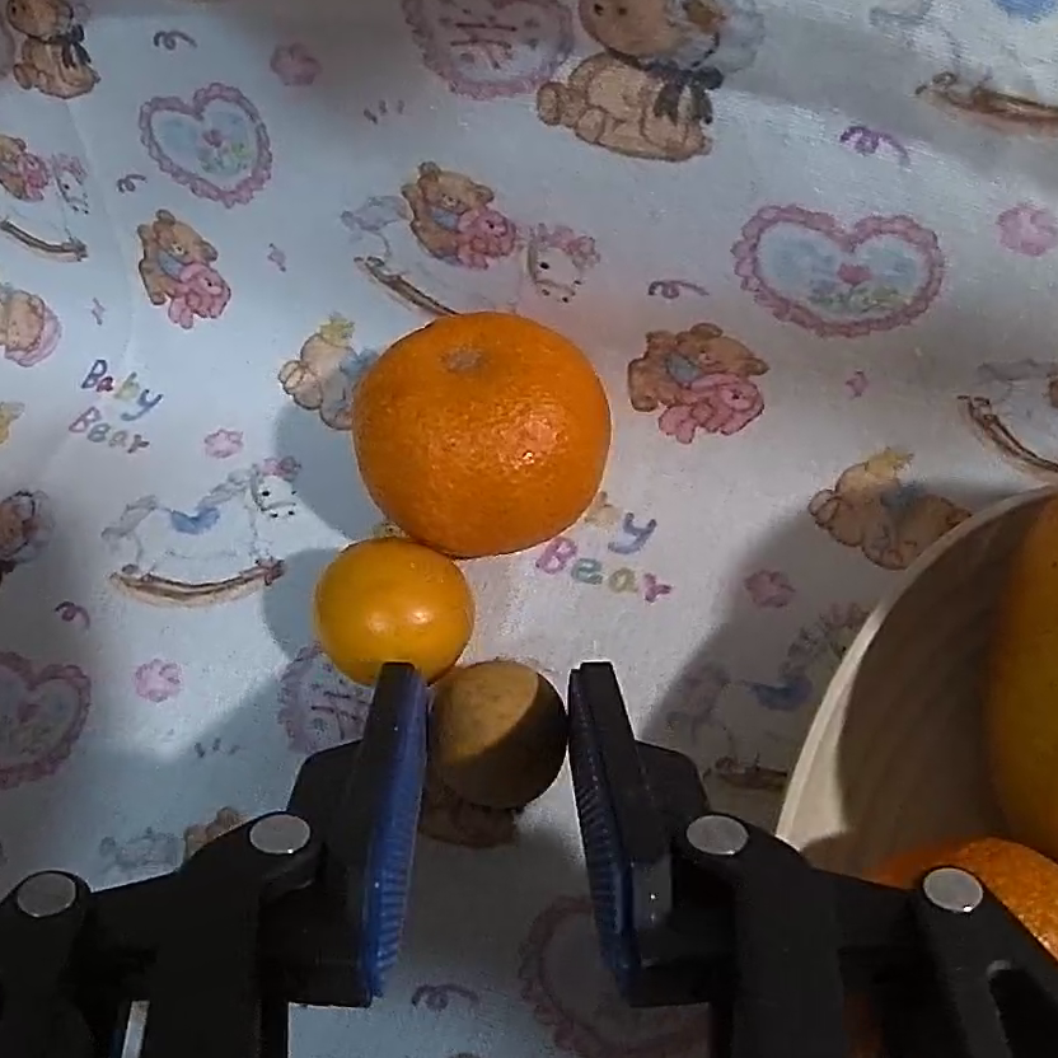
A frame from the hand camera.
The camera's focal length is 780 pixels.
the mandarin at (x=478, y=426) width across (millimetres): 49
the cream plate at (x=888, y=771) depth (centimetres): 11.8
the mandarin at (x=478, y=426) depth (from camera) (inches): 5.4
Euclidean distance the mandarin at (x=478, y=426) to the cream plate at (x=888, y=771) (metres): 0.096
